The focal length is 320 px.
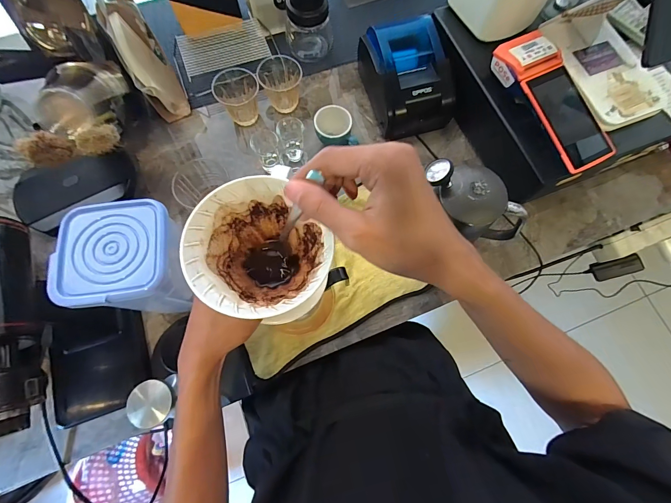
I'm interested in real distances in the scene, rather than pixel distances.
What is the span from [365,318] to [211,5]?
0.635 meters

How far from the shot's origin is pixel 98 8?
0.493 metres

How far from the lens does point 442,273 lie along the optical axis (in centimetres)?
20.8

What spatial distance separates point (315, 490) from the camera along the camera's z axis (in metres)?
0.265

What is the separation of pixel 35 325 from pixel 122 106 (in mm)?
393

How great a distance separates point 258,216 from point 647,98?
0.607m

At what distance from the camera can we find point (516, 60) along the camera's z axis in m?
0.457

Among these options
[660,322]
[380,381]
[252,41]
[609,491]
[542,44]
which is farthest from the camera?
[660,322]

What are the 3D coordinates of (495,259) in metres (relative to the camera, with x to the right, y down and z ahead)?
(0.269, 0.014, 0.538)

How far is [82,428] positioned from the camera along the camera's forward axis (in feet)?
1.525

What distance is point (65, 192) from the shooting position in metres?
0.534

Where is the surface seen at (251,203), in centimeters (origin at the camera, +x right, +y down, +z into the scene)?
(-7.2, -4.2, 27.9)

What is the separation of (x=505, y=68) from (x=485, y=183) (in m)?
0.200

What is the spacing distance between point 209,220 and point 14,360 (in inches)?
10.12

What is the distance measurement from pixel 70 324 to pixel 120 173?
0.248 meters

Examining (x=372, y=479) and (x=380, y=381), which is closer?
(x=372, y=479)

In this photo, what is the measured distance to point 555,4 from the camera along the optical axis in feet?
1.818

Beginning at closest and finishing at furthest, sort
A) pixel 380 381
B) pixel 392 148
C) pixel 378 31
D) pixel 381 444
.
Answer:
pixel 392 148 < pixel 381 444 < pixel 380 381 < pixel 378 31

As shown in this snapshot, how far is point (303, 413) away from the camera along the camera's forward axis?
1.261 feet

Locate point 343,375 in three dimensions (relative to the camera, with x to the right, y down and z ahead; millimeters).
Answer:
(11, 163, 428)

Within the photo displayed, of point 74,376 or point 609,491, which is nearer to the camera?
point 609,491

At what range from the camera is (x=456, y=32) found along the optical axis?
0.530 meters

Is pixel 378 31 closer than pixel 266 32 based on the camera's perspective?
Yes
